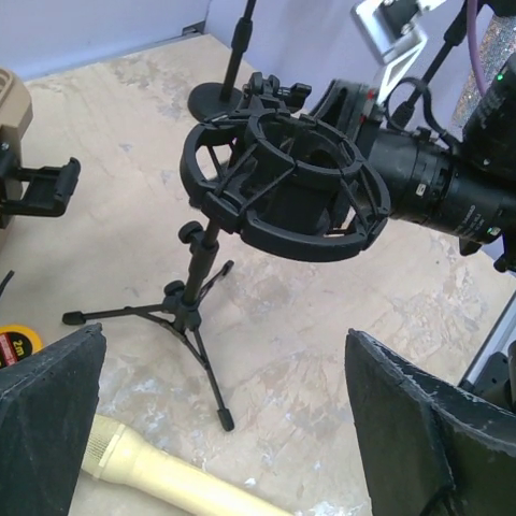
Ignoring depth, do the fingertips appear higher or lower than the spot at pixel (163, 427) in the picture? higher
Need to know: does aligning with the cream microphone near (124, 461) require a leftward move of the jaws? yes
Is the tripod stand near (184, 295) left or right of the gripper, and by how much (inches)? 2.1 in left
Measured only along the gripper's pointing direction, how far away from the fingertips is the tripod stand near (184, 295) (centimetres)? 18.7 cm
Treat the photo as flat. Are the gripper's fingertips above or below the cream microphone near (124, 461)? above
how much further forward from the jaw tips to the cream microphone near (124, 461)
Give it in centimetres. 4.6 cm
